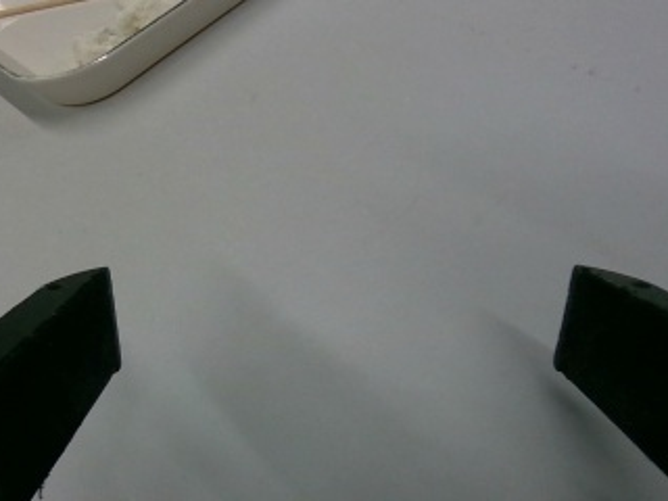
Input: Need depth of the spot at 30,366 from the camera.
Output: 6 cm
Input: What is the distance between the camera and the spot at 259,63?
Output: 18 cm
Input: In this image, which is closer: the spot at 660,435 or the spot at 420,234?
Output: the spot at 660,435
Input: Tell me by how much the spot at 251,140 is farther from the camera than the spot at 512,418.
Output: 6 cm
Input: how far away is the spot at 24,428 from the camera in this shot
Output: 6 cm
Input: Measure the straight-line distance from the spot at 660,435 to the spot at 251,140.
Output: 13 cm
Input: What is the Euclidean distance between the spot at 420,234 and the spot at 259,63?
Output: 10 cm
